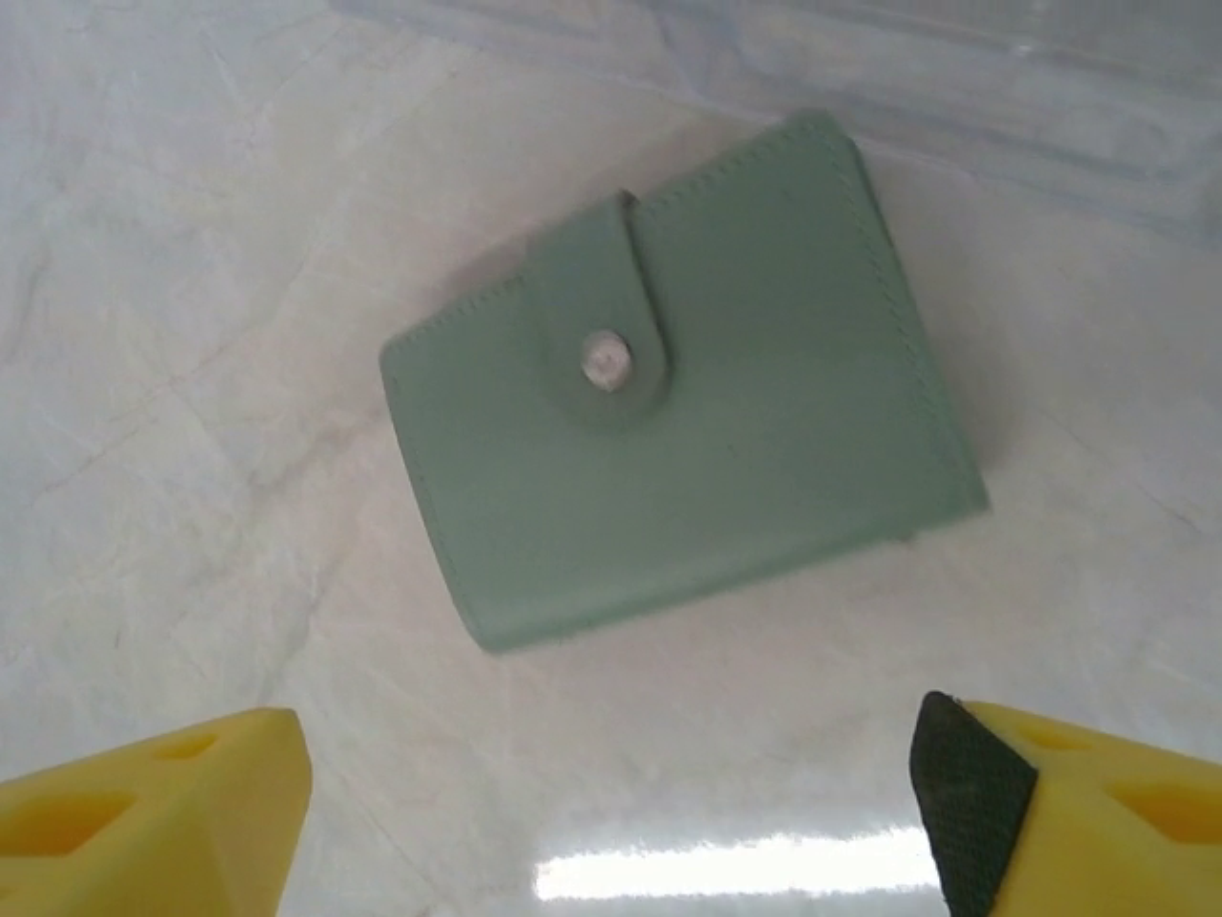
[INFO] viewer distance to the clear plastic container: 13 centimeters
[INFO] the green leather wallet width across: 11 centimeters
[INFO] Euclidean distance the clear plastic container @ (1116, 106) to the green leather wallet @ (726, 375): 8 centimeters
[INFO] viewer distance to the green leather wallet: 13 centimeters
